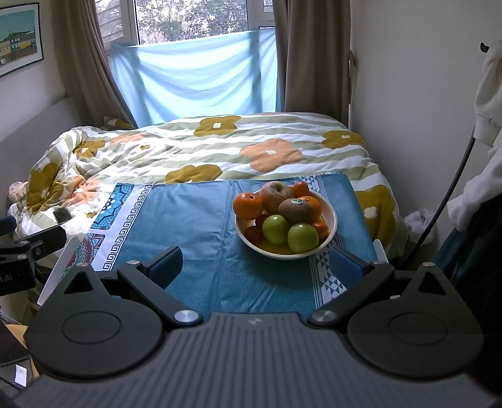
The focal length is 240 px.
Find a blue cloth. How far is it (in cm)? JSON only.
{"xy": [194, 220], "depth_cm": 50.9}
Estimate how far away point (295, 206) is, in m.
0.414
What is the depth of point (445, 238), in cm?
66.9
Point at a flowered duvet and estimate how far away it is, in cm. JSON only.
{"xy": [220, 147], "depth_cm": 116.5}
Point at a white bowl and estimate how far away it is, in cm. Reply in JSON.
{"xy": [331, 217], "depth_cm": 45.4}
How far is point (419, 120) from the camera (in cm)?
79.0
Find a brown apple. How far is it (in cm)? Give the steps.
Location: (275, 195)
Edges: (263, 207), (286, 184)
Apparent span = sqrt((286 - 263)^2 + (207 - 184)^2) = 33 px
Actual span ≈ 6.9 cm
Depth = focal length * actual span / apparent span = 240 * 6.9 / 33 = 50.2 cm
